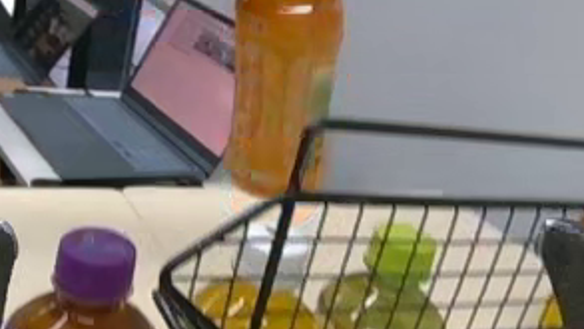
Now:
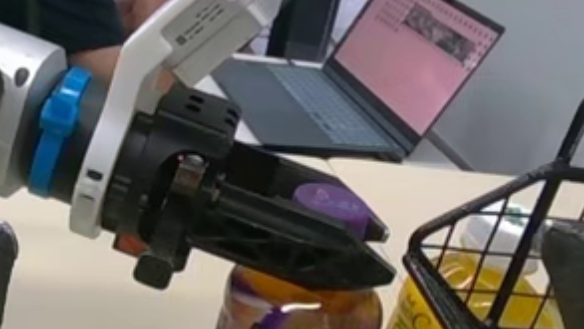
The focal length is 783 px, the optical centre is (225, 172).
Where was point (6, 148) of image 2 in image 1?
moved
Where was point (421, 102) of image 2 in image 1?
[217, 124]
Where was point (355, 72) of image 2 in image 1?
[152, 99]
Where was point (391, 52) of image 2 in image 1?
[185, 77]
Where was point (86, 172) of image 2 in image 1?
moved
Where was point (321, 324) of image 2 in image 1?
out of view
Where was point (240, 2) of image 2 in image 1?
moved
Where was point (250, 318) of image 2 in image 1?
out of view
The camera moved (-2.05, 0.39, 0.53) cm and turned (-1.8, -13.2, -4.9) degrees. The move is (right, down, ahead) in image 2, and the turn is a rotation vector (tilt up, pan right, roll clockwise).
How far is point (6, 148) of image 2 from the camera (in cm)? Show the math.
Same point in image 1: it moved, so can't triangulate
Estimated depth: about 27.8 cm
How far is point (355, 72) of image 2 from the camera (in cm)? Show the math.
Same point in image 1: (152, 99)
Lens distortion: small
With the camera's turn undone = (152, 99) rotated by (1.8, 13.2, 4.9) degrees = (341, 75)
Parallax in x = 341 - 355 = -14 px
Pixels from centre = 341 - 225 = 116 px
Depth = (focal length * move right - pixels from centre * move ahead) / parallax = (783 * (-2.05) - 116 * 0.53) / (-14) = (-1605.15 - 61.48) / (-14) = -1666.63 / (-14) = 119.0 cm
